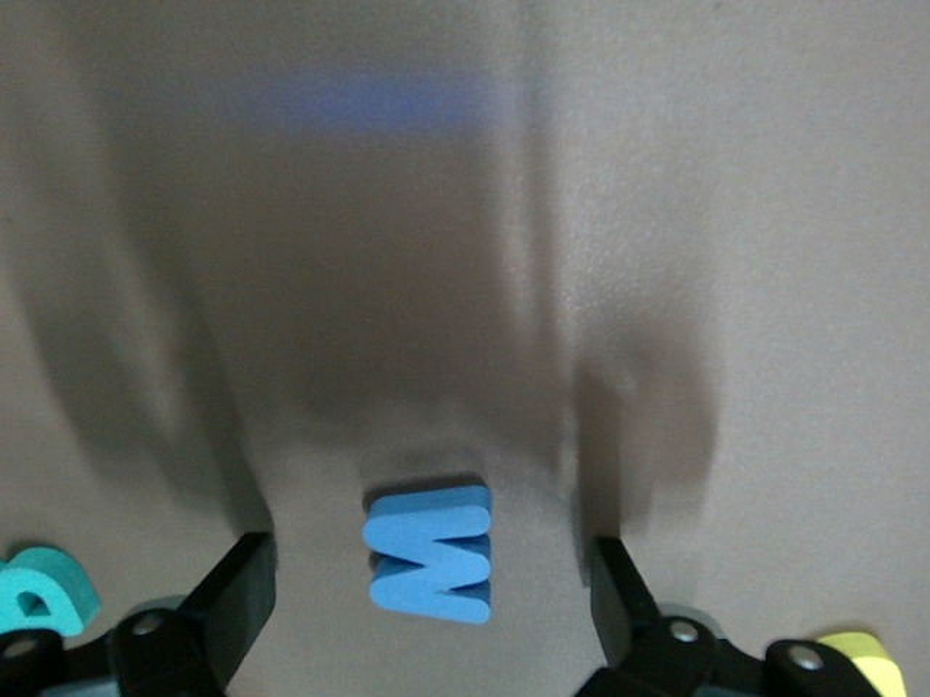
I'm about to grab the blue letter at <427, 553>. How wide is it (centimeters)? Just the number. 2.9
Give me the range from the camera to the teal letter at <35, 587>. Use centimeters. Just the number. 15.1
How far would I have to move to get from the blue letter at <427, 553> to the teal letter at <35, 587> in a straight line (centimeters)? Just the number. 10.8
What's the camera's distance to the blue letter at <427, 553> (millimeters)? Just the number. 140
